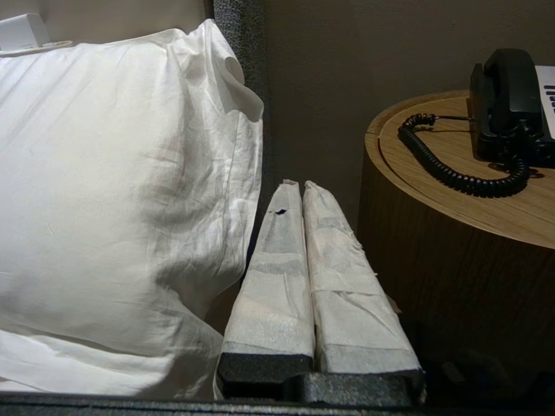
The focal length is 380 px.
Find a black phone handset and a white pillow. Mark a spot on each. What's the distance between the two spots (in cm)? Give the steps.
Black phone handset: at (504, 87), depth: about 42.8 cm
White pillow: at (73, 253), depth: about 26.5 cm
Gap across the image: about 44.2 cm
Depth gap = 42.8 - 26.5 = 16.3 cm
Straight-line distance = sqrt(gap across the image^2 + depth gap^2) = sqrt(44.2^2 + 16.3^2) = 47.1 cm
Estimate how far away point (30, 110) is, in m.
0.360
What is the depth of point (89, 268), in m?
0.262
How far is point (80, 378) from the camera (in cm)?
25.1
